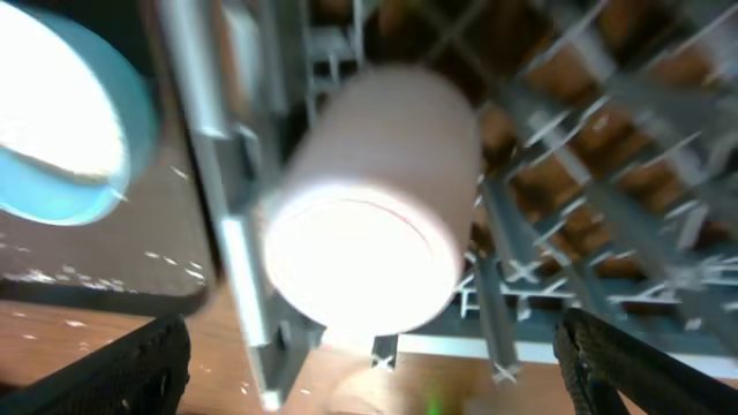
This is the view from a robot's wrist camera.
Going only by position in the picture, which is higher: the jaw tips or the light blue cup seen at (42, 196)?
the light blue cup seen at (42, 196)
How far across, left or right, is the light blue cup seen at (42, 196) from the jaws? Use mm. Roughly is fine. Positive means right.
-203
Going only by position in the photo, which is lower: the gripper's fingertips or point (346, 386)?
point (346, 386)
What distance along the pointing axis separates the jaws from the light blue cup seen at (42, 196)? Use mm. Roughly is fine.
140
